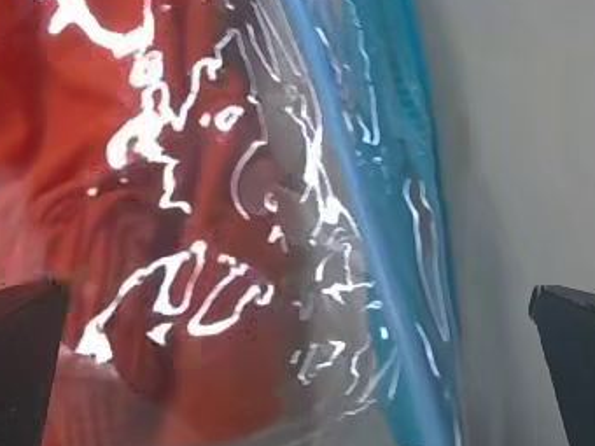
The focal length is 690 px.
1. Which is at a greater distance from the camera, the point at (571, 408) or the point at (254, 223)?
The point at (254, 223).
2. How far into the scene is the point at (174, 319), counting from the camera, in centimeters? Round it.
Approximately 13 centimetres.
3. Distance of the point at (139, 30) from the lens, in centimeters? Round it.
Approximately 14 centimetres.
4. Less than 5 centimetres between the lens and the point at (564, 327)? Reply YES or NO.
NO.
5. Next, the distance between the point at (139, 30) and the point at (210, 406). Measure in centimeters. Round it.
Approximately 8 centimetres.
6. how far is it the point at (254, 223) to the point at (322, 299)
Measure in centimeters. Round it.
Approximately 2 centimetres.
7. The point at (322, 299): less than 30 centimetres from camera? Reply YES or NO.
YES.
